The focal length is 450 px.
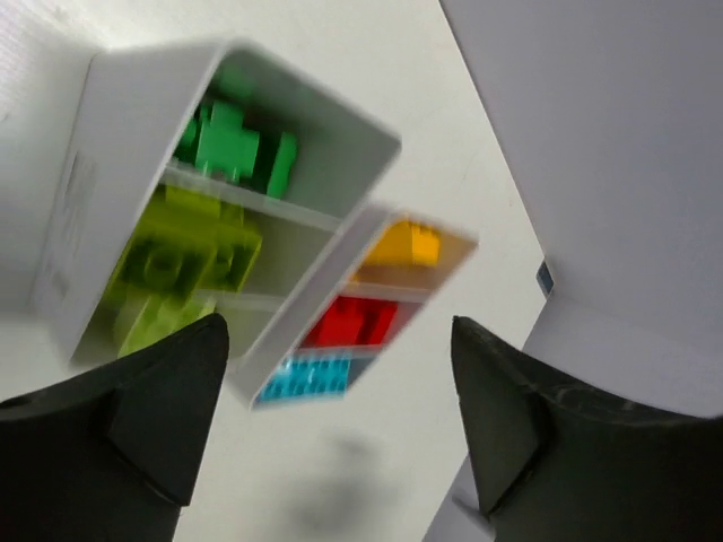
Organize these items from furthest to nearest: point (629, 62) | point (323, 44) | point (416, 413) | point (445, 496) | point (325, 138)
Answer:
point (445, 496)
point (416, 413)
point (629, 62)
point (323, 44)
point (325, 138)

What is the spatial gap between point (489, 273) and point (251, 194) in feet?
1.584

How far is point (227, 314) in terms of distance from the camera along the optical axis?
267 millimetres

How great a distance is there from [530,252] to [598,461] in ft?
2.199

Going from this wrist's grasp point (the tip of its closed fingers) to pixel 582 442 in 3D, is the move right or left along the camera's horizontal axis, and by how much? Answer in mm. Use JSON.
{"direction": "right", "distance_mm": 38}

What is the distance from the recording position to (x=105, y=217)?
170mm

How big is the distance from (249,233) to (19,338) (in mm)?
142

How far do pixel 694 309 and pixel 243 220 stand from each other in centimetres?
68.6

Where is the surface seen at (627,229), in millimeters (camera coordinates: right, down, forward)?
(336, -56, 538)

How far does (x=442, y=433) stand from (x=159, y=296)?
1.913 ft

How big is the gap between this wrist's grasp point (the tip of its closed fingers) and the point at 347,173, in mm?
94

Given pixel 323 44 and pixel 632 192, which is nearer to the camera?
pixel 323 44

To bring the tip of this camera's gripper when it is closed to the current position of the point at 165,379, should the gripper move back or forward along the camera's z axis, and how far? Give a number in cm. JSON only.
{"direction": "back", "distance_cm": 4.9}

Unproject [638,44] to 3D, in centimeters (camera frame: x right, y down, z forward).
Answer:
(20.5, -16.5, 31.4)

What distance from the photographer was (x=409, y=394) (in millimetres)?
558

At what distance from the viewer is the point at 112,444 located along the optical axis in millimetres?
79

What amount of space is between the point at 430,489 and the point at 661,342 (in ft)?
1.551

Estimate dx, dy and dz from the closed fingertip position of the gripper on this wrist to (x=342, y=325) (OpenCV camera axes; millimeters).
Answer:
(0, 12, 102)

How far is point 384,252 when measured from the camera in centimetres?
24.6

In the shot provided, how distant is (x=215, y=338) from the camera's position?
0.136m

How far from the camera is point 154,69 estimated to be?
158 mm

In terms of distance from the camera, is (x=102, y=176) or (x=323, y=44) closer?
(x=102, y=176)

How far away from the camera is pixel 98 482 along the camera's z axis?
0.245ft

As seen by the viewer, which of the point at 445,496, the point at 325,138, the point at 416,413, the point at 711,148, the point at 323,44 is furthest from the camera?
the point at 445,496

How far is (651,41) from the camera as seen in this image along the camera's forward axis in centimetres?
30.7

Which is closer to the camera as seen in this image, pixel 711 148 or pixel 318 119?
pixel 318 119

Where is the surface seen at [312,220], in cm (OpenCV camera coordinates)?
(-1.9, -2.5, 20.4)
